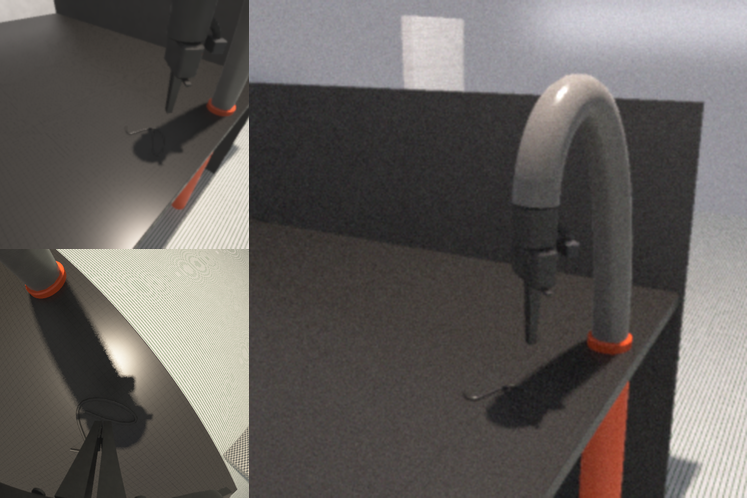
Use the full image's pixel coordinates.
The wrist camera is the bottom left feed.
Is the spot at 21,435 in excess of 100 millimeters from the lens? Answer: yes
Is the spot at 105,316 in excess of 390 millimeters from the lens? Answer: no
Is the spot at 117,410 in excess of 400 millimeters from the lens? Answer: no
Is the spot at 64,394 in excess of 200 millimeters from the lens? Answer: yes
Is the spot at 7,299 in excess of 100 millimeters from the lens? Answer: yes
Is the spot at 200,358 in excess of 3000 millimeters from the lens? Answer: no
